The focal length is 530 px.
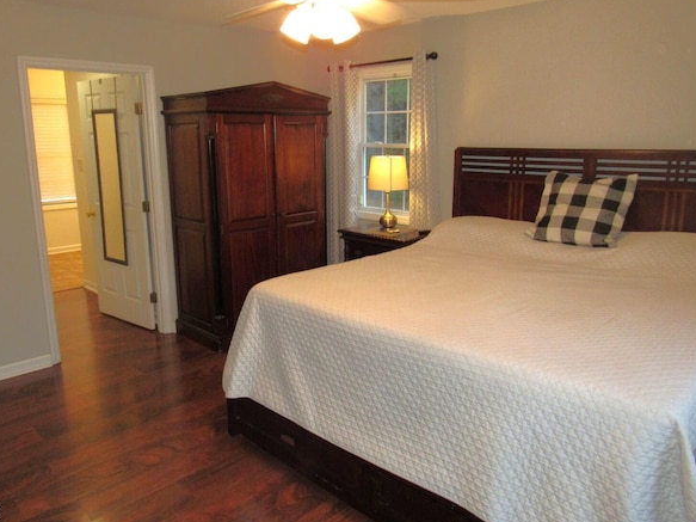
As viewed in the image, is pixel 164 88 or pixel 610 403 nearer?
pixel 610 403

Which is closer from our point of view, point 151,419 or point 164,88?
point 151,419

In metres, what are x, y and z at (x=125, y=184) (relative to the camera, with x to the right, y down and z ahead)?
(-1.78, -0.61, 4.23)

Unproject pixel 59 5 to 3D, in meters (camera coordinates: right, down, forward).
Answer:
(-1.84, -1.63, 3.33)

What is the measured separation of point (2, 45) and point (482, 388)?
133 inches

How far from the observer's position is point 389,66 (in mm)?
4295

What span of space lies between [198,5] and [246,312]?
83.3 inches

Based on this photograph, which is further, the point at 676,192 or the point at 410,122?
the point at 410,122

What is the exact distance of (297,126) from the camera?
419cm

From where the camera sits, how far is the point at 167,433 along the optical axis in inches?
112

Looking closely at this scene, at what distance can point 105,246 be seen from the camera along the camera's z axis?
15.1ft

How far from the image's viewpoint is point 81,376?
3511mm

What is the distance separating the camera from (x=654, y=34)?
305 centimetres

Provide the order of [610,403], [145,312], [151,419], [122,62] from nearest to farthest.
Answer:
[610,403] → [151,419] → [122,62] → [145,312]

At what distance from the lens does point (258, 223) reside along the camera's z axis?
403 cm

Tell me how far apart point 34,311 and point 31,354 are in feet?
0.98

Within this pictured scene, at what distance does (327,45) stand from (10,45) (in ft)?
7.94

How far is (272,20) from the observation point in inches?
157

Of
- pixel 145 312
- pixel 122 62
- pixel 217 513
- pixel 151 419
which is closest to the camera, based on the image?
pixel 217 513

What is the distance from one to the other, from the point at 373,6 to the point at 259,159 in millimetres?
1790

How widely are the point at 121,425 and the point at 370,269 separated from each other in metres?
1.61

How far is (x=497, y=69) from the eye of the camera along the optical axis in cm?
372

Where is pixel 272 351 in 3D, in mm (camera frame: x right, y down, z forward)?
(-356, 428, 2520)
